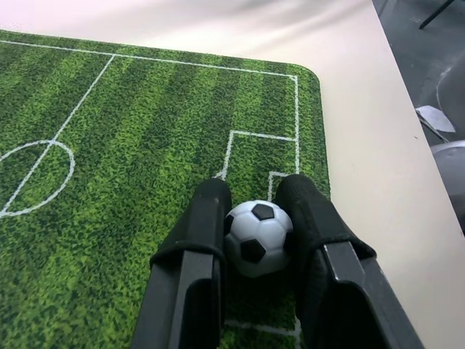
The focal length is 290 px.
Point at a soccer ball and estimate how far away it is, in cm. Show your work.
Position in the image: (257, 238)
Edge pixels: (259, 200), (259, 276)
Size in pixels = 276 - 200 = 76 px
Physical size ≈ 2.1 cm
Depth = focal length × physical size / size in pixels = 290 × 2.1 / 76 = 8.0 cm
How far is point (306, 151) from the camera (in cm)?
12.0
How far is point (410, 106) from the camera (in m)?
0.138
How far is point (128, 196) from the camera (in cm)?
10.3
